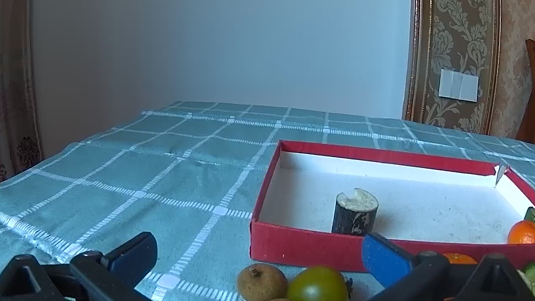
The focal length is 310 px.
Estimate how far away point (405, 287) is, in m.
0.073
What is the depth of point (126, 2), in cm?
79.3
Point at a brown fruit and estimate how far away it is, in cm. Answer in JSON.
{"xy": [261, 284], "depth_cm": 16.9}
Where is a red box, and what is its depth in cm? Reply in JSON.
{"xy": [305, 176], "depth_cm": 35.6}
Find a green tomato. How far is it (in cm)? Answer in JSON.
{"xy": [319, 289], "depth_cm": 15.9}
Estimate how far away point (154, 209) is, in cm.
27.9
